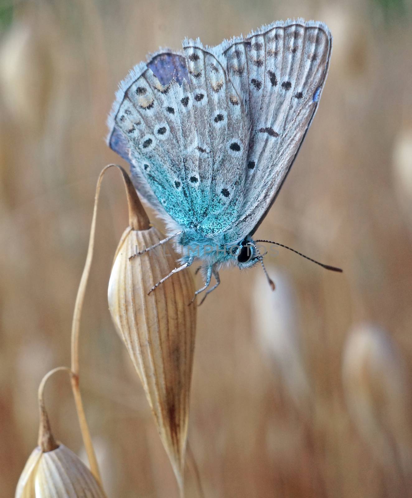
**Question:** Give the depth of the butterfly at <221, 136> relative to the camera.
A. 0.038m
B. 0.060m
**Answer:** B

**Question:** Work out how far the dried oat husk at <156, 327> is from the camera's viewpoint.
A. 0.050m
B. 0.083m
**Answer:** A

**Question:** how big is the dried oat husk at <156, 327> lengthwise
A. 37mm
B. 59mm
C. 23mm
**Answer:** C

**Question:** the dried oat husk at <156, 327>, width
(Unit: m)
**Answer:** 0.006m

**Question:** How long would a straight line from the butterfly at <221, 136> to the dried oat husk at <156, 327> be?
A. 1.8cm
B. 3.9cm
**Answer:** A

